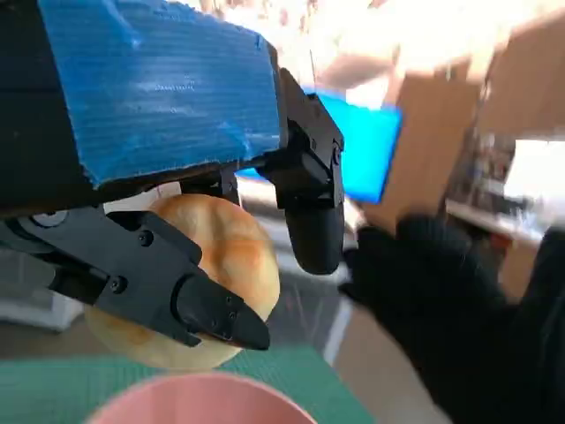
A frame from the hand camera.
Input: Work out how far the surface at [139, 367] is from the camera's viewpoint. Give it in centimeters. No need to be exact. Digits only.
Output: 42
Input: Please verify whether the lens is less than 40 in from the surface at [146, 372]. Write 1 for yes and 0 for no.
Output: 1
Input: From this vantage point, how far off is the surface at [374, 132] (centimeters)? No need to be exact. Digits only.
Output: 122
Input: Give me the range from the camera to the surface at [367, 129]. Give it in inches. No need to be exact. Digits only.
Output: 48
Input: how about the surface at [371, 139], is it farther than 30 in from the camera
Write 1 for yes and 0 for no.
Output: 1
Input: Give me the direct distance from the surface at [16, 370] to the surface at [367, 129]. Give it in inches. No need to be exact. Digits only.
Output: 45
